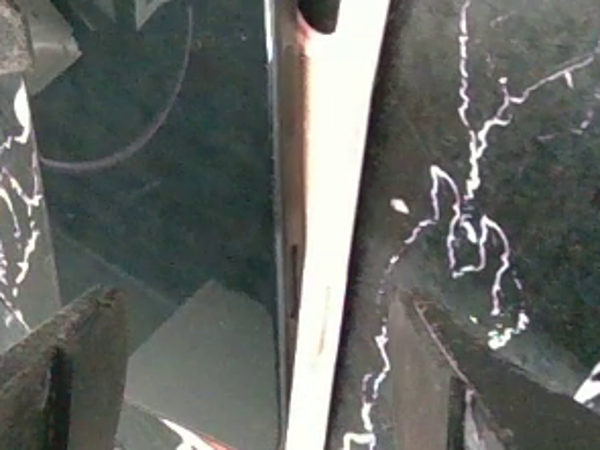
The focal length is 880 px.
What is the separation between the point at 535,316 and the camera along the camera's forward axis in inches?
6.24

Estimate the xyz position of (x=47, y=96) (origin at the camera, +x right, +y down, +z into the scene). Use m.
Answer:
(-0.056, -0.029, 0.196)

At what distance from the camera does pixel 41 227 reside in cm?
26.1

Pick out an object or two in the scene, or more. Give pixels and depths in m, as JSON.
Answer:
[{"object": "pink phone case", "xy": [346, 90], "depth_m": 0.162}]

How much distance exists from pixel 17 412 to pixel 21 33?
97 mm

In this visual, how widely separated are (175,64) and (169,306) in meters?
0.060

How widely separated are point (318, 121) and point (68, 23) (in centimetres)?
5.8

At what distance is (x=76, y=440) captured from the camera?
0.110 m

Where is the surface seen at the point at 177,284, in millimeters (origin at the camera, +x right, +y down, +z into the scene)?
(-27, 13, 198)

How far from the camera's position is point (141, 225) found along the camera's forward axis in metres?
0.196

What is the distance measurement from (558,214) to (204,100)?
69 millimetres

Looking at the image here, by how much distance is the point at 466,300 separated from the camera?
0.548 feet

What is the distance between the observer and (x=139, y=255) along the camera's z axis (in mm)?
201

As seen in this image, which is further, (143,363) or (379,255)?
(143,363)

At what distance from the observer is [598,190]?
143mm

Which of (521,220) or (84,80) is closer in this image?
(521,220)

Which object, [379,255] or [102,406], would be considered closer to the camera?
[102,406]

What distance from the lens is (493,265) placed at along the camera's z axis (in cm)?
16.1
